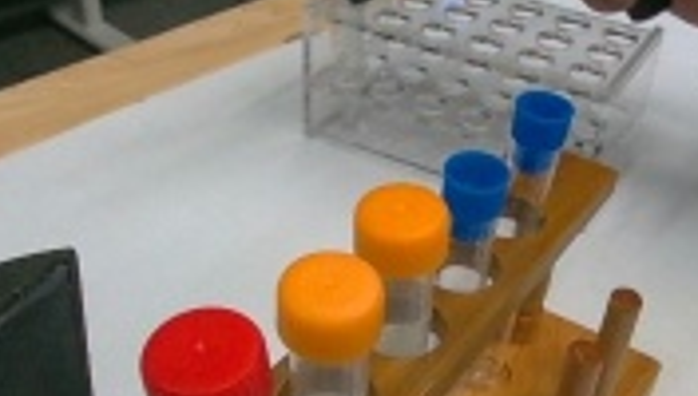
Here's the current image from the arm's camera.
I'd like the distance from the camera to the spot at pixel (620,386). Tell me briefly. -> Its depth is about 291 mm.
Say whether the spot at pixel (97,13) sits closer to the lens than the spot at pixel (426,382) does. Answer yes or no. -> no
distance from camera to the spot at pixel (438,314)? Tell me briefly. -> The depth is 218 mm.
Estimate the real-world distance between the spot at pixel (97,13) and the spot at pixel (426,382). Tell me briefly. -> Somewhere around 1833 mm.
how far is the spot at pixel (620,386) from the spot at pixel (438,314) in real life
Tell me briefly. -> Roughly 109 mm.
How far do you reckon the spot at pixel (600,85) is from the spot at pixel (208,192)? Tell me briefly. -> 184 mm or so.
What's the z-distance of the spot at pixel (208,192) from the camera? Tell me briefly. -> Estimated at 409 mm.
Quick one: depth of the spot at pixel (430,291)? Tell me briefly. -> Depth: 194 mm.
